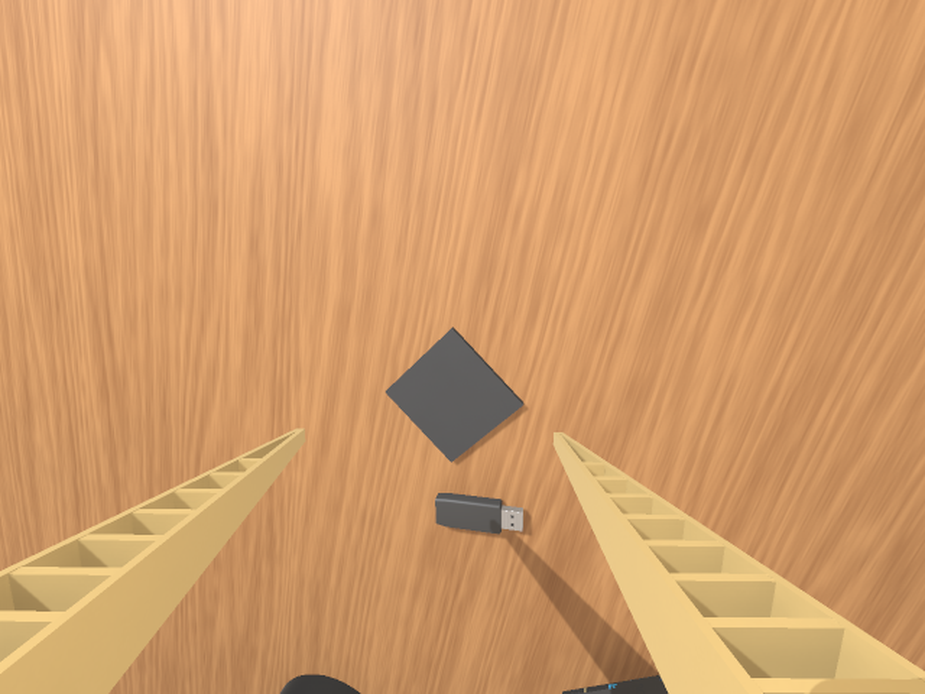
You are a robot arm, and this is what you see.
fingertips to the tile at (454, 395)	7.2 centimeters
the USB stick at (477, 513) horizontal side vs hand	right
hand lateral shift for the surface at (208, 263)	left 13.5 centimeters
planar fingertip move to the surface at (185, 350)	left 16.1 centimeters; up 1.1 centimeters
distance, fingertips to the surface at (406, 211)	11.6 centimeters
